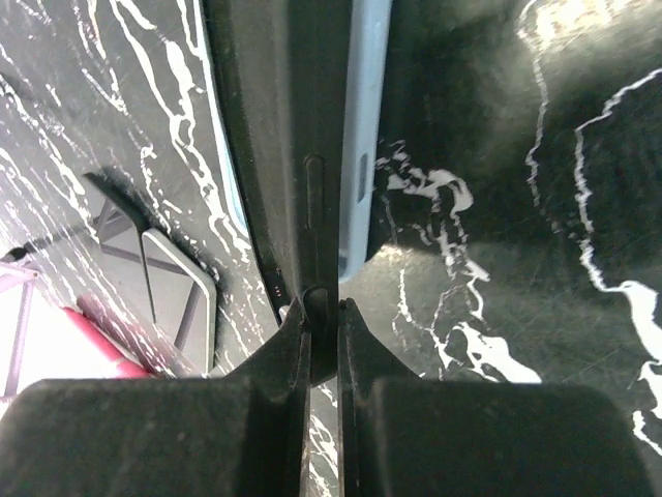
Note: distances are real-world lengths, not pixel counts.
Euclidean distance the spot at pixel (522,72) to the spot at pixel (94,210): 34 centimeters
viewer distance to the spot at pixel (94,210): 34 centimeters
the spot at pixel (522,72) vs the spot at pixel (423,321) closest: the spot at pixel (522,72)
the spot at pixel (210,227) distance from viewpoint: 24 centimeters
distance camera to the spot at pixel (647,126): 10 centimeters
camera range to the spot at pixel (261,461): 4 centimeters
the spot at pixel (232,284) camera distance: 26 centimeters
